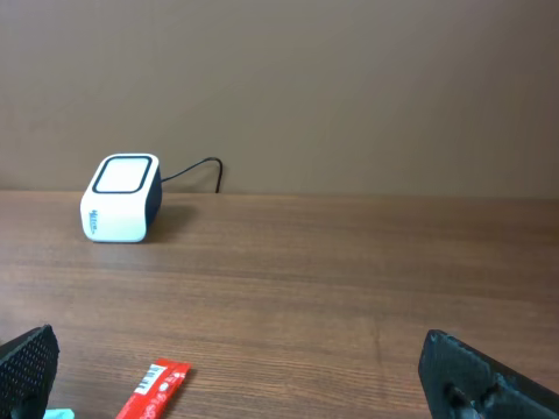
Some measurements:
[request] Which half of the photo, left or right, would you crop off to keep the white barcode scanner?
[reply] right
[request] Gripper's trailing side when heading for the white barcode scanner, camera view: right or left?
[reply] right
